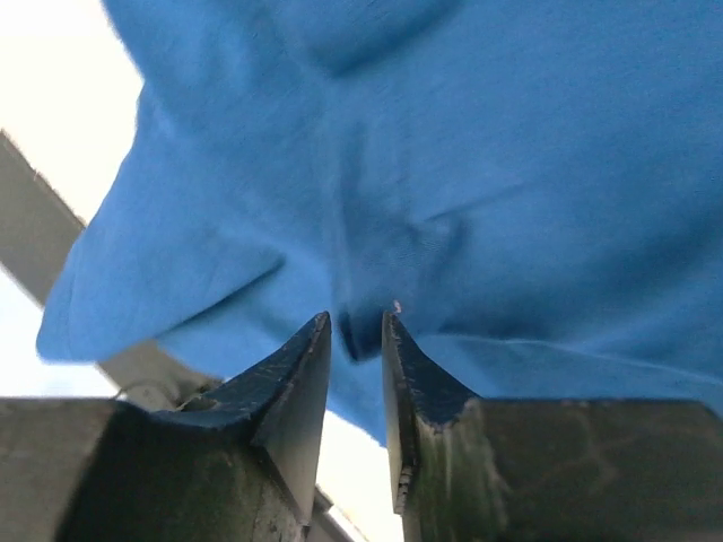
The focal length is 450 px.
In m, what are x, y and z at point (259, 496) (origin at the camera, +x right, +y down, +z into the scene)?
(-0.017, 0.034, 0.066)

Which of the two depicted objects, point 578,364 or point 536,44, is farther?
point 578,364

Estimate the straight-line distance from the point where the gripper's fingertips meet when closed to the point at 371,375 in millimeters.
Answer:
62

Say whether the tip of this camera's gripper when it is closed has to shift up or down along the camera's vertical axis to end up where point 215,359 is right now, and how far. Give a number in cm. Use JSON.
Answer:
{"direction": "down", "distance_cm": 3.0}

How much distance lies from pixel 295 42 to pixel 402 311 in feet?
0.327

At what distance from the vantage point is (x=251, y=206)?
0.166m

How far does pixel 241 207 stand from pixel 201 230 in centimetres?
2.4

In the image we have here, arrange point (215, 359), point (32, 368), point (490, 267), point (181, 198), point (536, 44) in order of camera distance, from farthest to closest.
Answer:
point (32, 368), point (215, 359), point (181, 198), point (490, 267), point (536, 44)

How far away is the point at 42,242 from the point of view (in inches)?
11.01

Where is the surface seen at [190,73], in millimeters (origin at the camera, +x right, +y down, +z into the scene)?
(-61, -66, 150)

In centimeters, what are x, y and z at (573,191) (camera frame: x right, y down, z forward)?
(5.8, -2.2, 12.7)

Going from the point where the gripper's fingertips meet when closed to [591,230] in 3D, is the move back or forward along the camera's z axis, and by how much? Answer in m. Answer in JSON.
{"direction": "back", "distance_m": 0.019}

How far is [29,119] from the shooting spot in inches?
8.97

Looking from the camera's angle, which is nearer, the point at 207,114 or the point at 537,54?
the point at 537,54

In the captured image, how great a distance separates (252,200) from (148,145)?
0.148 ft

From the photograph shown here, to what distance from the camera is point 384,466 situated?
24.8 centimetres

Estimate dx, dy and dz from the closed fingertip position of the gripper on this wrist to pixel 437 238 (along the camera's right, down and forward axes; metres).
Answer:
(0.029, -0.029, 0.005)

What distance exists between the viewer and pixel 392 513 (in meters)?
0.269

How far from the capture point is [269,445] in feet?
0.231

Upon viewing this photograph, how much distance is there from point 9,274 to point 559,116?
381mm

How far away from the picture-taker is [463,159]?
0.136 m

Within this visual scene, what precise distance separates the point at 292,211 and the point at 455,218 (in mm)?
60

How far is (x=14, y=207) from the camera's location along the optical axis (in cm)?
27.3

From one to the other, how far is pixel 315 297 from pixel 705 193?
5.72 inches

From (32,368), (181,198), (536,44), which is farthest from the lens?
(32,368)

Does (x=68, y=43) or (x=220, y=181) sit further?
(x=68, y=43)

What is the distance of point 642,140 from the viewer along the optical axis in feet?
0.368
